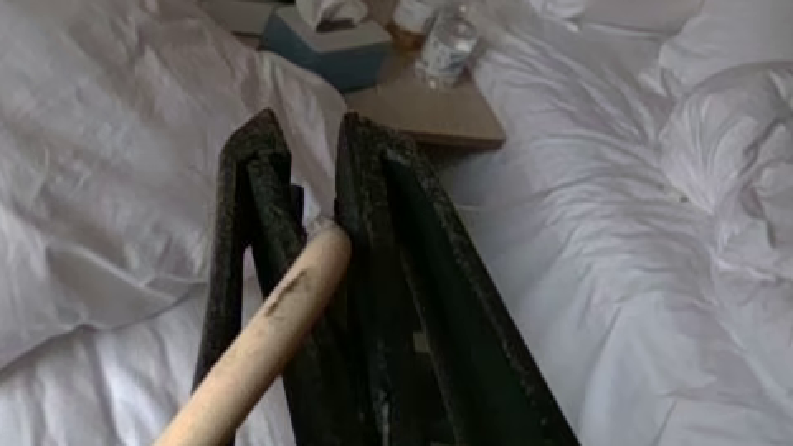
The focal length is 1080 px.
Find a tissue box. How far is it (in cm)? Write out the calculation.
Pixel: (341, 53)
Endpoints: (261, 38), (383, 62)
Apparent size = √((383 − 261)² + (62 − 38)²) = 124 px
True size ≈ 18.4 cm
Distance from the camera = focal length × true size / apparent size = 1080 × 18.4 / 124 = 160.3 cm
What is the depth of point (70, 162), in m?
0.88
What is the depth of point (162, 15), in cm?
101.4
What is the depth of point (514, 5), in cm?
178.9
